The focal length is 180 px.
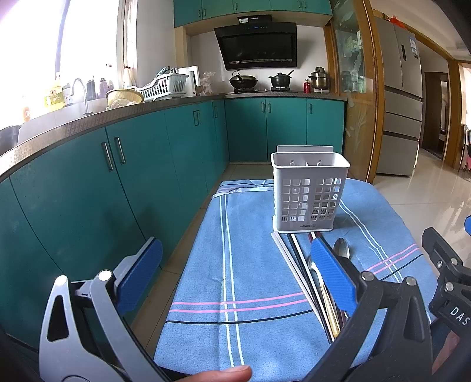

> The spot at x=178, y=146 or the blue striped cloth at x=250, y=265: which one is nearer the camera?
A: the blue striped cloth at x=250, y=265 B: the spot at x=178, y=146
A
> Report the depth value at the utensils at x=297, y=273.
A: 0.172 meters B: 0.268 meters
B
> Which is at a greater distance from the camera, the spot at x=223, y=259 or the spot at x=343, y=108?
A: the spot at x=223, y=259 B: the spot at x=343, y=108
B
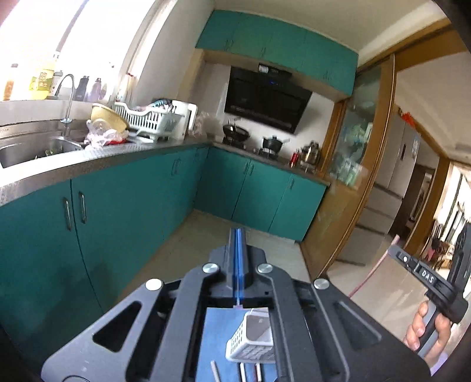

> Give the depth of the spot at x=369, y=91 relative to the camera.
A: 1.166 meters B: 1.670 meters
A
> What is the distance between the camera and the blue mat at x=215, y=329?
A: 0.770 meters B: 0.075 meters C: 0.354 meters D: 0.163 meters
C
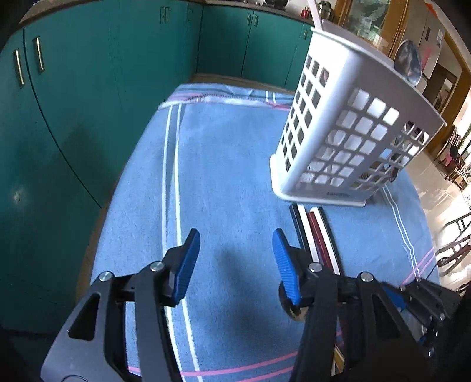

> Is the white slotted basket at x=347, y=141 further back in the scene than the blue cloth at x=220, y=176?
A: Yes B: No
B
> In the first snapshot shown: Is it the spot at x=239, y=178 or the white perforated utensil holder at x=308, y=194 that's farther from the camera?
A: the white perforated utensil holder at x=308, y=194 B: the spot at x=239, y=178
B
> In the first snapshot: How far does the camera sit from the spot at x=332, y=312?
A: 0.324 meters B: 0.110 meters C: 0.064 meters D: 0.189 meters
D
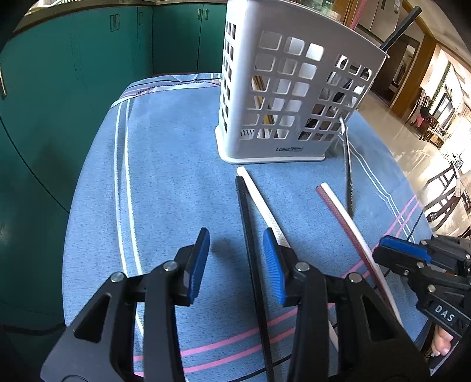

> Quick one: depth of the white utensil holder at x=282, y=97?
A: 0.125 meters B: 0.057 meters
A
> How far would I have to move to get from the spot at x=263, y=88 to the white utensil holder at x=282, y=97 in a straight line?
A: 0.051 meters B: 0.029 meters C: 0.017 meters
C
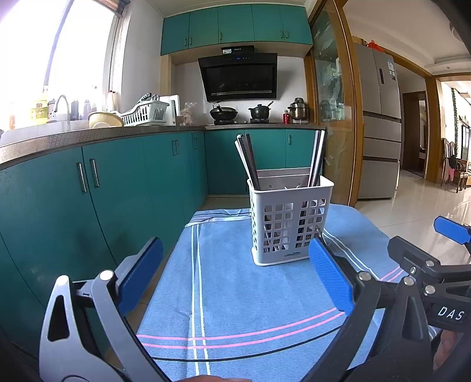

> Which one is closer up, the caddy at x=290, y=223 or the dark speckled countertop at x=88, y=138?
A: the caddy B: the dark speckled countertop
A
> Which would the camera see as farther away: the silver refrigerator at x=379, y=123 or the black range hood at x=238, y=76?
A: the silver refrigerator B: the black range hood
B
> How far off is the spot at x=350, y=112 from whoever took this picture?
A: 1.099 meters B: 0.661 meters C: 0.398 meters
A
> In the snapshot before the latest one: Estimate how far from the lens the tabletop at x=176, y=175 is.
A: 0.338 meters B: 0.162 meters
B
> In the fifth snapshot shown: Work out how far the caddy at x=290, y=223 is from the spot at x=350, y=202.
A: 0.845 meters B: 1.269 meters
B
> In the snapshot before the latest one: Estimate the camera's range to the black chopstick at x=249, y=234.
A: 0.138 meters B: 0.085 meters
A
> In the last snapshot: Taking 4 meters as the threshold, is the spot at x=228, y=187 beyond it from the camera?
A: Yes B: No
B
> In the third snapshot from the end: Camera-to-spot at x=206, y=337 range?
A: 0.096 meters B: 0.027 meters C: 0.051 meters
A
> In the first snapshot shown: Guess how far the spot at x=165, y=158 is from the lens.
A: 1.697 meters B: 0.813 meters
B
